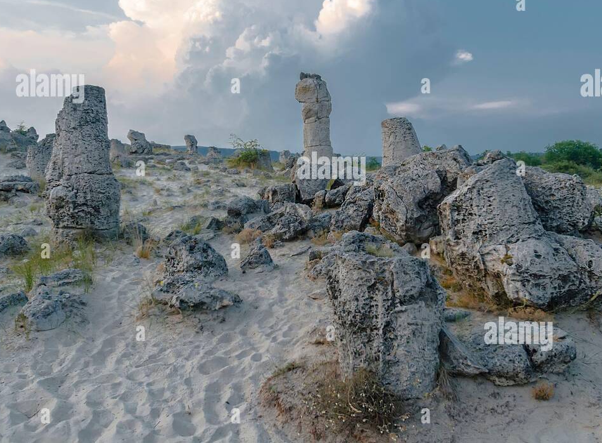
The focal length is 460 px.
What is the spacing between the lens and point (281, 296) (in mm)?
6543

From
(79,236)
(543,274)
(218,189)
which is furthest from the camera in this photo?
(218,189)

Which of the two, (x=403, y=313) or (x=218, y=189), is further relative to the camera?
(x=218, y=189)

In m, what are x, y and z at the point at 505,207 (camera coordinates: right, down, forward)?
(2.52, -0.17, 5.45)

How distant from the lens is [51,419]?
4120 millimetres

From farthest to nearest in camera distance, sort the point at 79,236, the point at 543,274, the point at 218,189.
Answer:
1. the point at 218,189
2. the point at 79,236
3. the point at 543,274

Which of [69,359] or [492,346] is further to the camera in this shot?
[69,359]

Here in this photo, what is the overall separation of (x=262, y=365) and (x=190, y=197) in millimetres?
11704

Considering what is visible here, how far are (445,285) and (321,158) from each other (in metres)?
9.11

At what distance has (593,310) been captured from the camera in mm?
5144

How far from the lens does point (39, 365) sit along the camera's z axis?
16.7 feet

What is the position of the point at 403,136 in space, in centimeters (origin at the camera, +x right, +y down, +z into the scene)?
(312, -259, 1357)

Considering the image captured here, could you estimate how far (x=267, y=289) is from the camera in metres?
6.79

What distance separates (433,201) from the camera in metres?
7.28

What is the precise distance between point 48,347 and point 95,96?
5.60 meters

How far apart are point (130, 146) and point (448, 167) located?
932 inches

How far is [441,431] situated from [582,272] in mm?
2782

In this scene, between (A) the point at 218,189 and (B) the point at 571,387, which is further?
(A) the point at 218,189

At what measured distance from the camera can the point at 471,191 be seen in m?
5.72

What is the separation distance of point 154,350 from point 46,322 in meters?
1.48

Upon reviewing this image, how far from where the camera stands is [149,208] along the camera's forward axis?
13920 mm

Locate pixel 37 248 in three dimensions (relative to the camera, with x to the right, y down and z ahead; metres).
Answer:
(-5.11, 0.51, 9.30)

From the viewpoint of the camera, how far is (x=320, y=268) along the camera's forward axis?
6943mm
